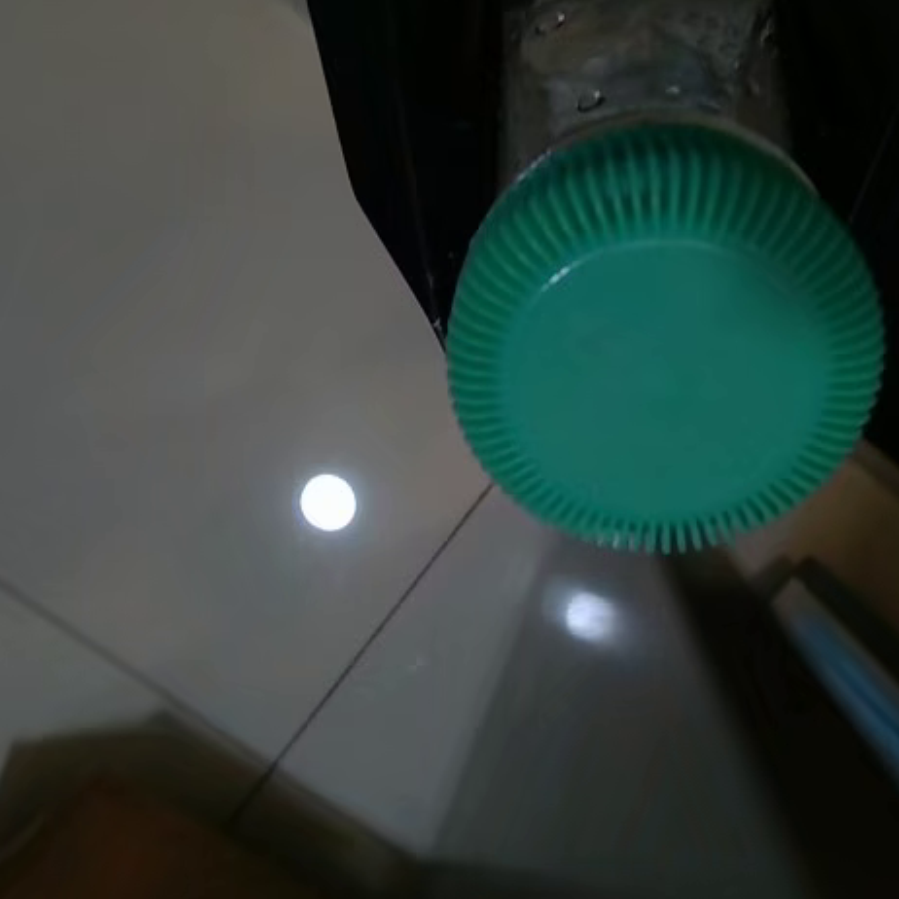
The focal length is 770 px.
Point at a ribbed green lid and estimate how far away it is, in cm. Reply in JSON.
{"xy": [664, 345], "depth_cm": 6.1}
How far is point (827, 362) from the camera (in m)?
0.062
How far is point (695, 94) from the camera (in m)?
0.071
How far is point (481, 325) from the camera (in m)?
0.062
